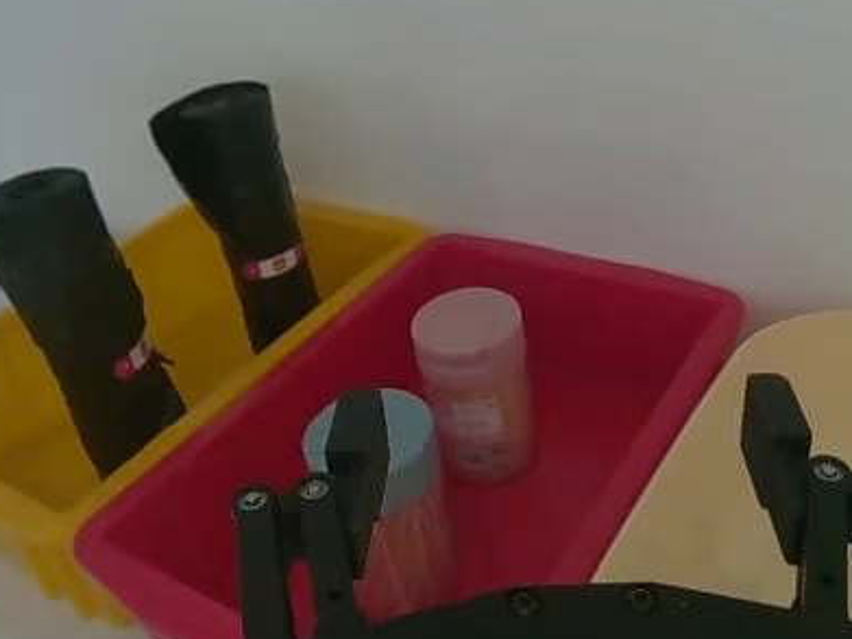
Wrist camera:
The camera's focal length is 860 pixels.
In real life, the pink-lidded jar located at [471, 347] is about 0.090 m long.
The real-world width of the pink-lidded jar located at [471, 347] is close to 0.045 m.
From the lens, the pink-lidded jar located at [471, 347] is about 0.363 m away.
